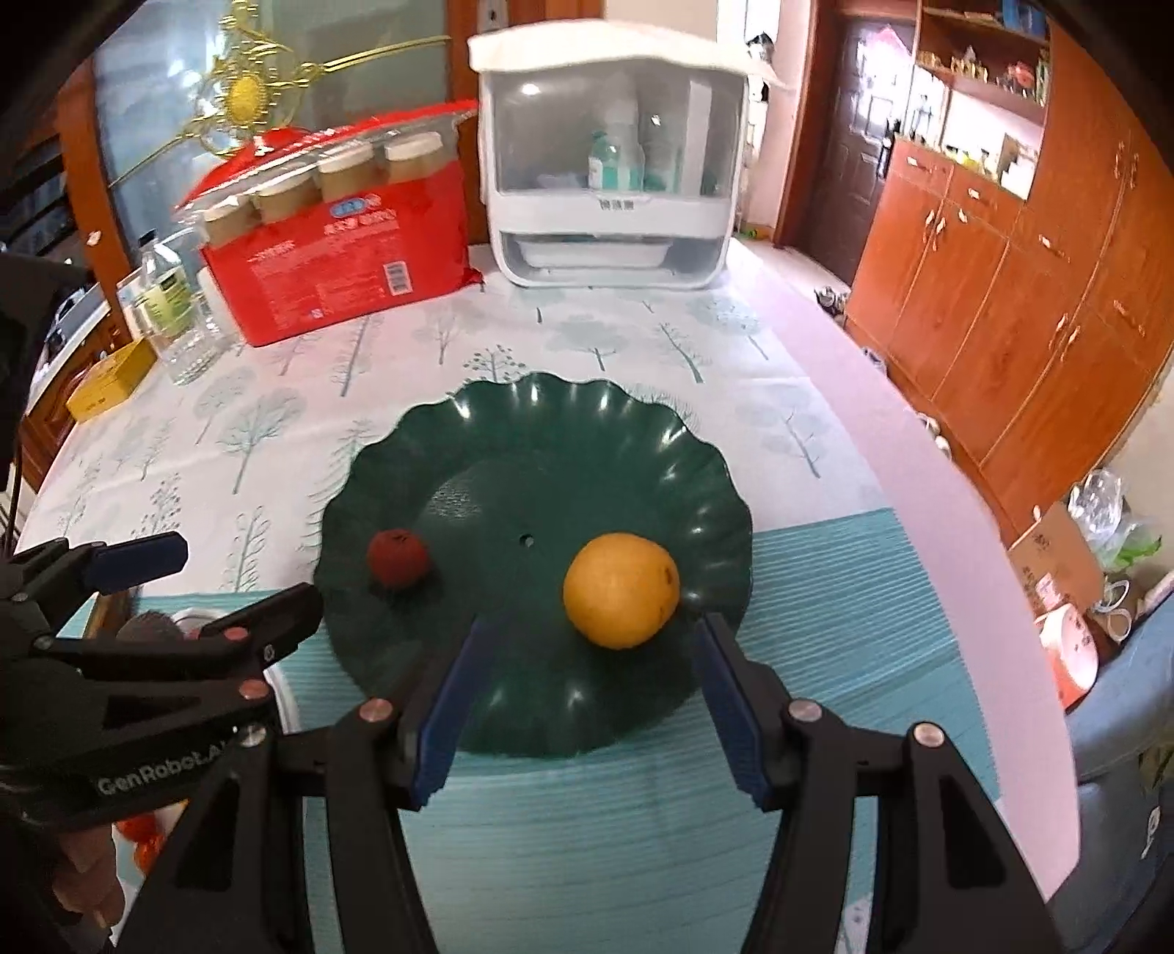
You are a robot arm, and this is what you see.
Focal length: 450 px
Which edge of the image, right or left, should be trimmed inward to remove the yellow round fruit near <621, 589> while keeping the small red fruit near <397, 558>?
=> right
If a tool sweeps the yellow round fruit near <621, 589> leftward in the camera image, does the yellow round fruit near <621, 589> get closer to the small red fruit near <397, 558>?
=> yes
